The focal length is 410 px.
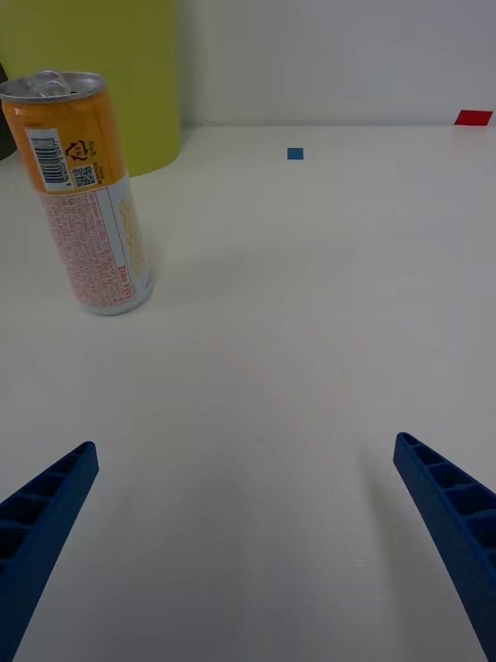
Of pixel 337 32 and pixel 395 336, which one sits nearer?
pixel 395 336

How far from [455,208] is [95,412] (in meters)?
0.361

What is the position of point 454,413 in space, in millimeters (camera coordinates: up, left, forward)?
(-42, -112, 214)

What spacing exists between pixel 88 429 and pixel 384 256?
250 mm

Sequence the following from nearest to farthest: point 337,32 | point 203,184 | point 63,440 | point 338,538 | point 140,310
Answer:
point 338,538 → point 63,440 → point 140,310 → point 203,184 → point 337,32

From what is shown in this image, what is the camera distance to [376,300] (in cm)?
28.3

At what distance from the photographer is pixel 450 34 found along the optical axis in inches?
19.10

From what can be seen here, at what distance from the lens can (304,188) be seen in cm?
41.5

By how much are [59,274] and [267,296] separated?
0.162 meters

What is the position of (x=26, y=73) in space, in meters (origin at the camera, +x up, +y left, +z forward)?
(0.237, 0.198, 0.365)

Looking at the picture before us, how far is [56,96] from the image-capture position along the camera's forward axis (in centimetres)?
18.0

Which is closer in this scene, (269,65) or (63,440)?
(63,440)

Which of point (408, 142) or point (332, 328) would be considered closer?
point (332, 328)

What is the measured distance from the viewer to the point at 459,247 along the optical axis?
330mm

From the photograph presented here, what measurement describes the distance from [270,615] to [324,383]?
0.117 m

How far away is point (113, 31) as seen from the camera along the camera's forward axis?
0.345 metres

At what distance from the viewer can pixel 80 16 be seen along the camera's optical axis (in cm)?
32.9

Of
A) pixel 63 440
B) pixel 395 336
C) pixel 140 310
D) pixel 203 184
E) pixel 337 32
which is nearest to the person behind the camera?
pixel 63 440

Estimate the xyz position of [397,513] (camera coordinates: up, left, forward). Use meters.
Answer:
(-0.079, -0.067, 0.177)

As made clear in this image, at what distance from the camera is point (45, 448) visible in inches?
8.00

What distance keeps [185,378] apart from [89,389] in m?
0.054

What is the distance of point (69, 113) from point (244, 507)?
19.6cm

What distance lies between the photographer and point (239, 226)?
1.187ft
